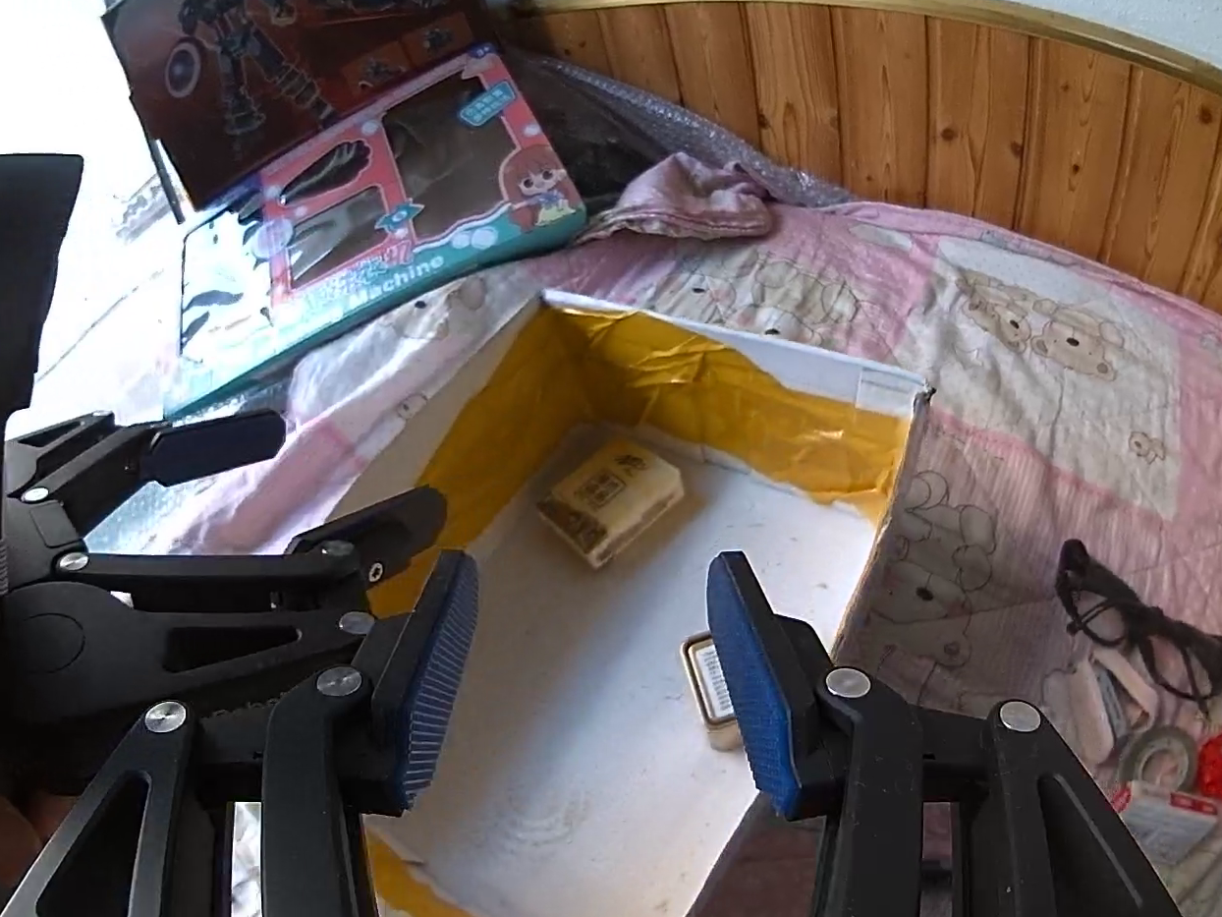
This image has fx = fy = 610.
1. With the gripper opened to 20cm, will the tissue pack @ <614, 489> fit between the fingers?
Yes
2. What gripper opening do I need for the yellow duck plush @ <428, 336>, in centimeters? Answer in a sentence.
I can't find the yellow duck plush in this picture.
3. Point to any box.
<791, 347>
